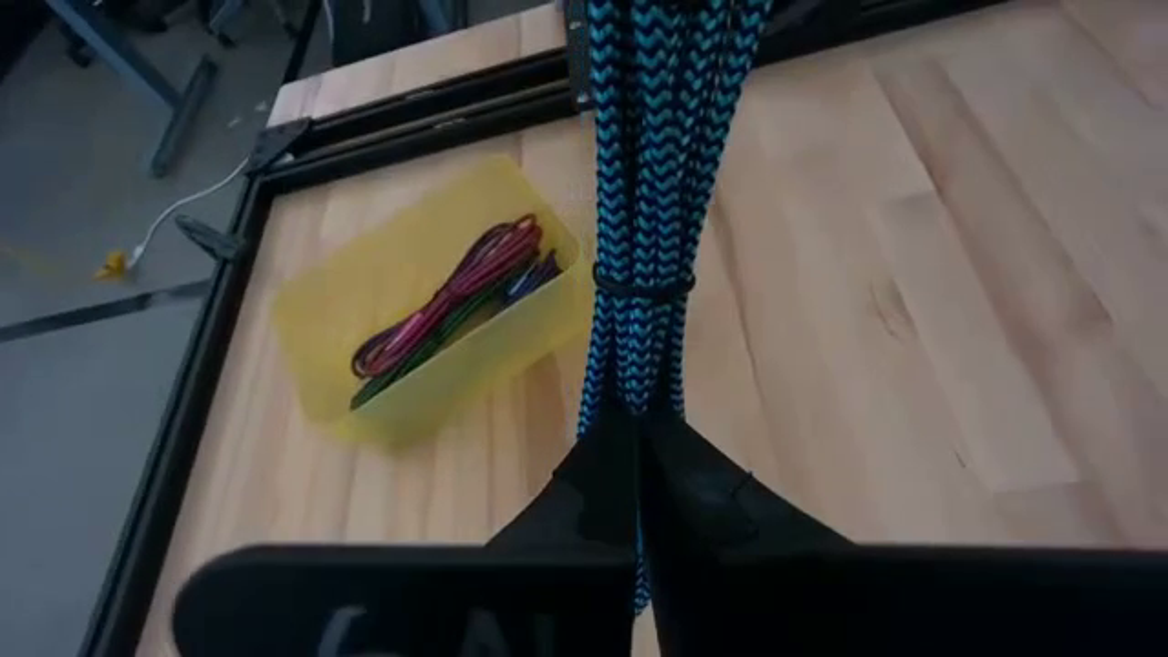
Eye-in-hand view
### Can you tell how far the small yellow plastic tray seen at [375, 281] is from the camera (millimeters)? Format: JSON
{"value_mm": 437}

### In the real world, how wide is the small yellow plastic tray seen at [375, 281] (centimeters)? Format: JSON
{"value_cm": 18.6}

